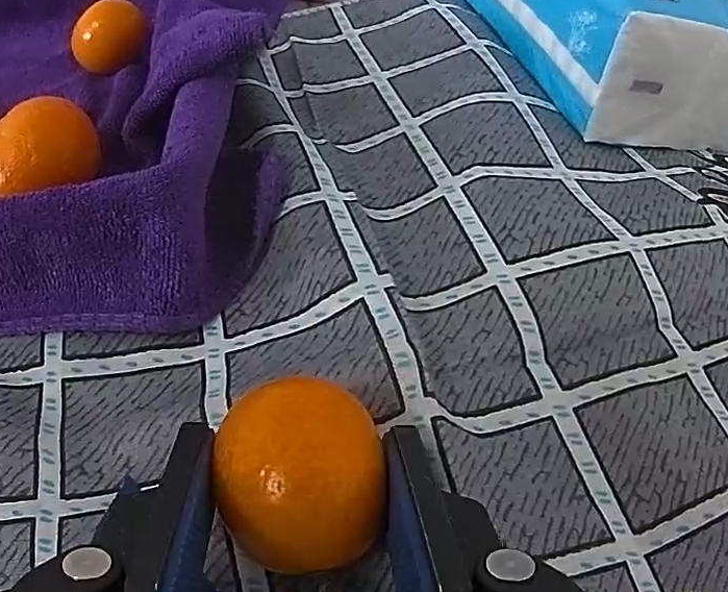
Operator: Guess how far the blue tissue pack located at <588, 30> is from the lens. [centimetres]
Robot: Maybe 20 cm.
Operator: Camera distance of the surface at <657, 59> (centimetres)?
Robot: 19 cm, roughly.
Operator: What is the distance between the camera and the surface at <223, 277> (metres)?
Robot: It's 0.16 m away.
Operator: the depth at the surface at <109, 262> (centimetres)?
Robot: It's about 15 cm away.
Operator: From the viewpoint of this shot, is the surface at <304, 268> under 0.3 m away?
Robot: Yes.
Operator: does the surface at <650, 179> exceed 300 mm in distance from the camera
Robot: No.
